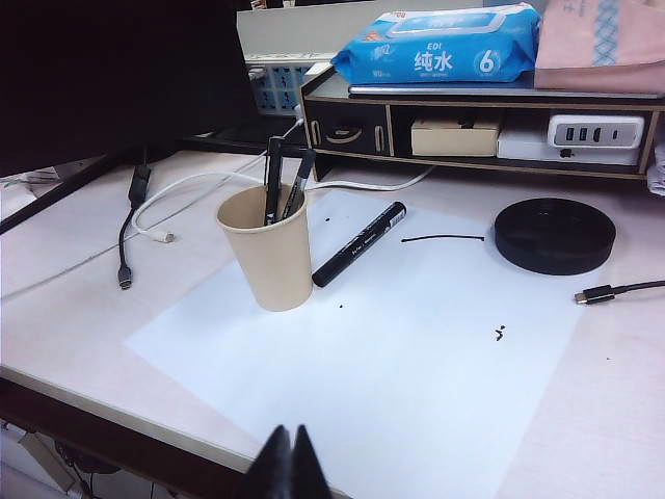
[INFO] the paper cup lateral displacement relative to the gripper (cm): 4.8 left
[INFO] the paper cup distance from viewpoint (cm): 36.8
[INFO] the black round disc distance along gripper axis (cm): 31.8
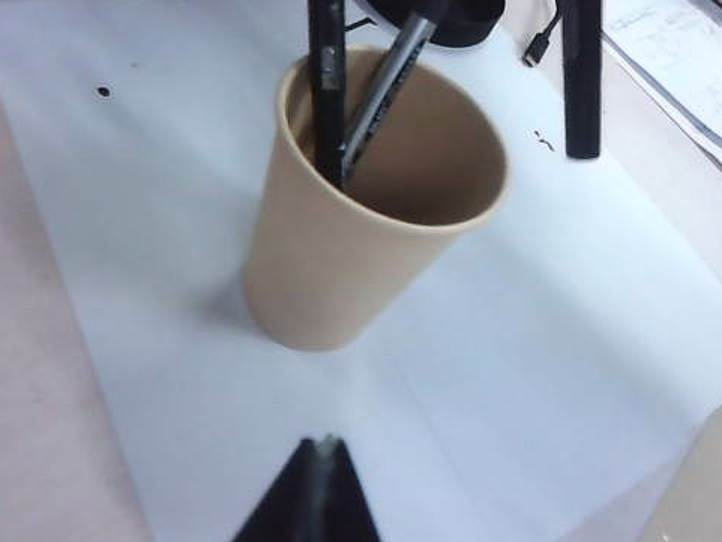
[INFO] the cup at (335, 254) distance from viewpoint (cm): 19.8
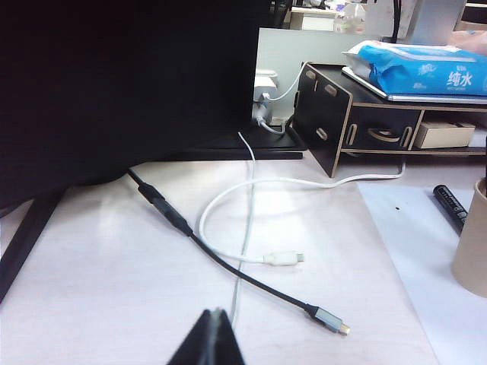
[INFO] the cup distance from viewpoint (cm): 31.7
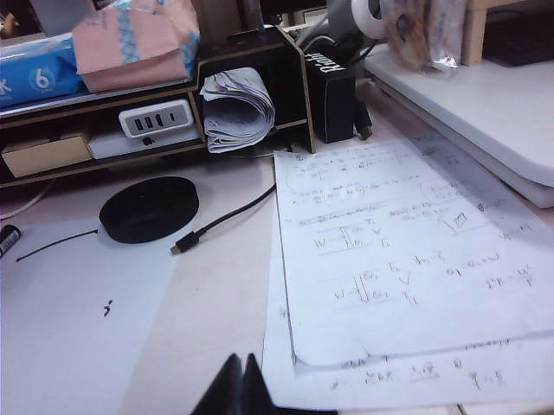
[INFO] the handwritten sheet at (414, 255) distance from viewpoint (cm): 30.6
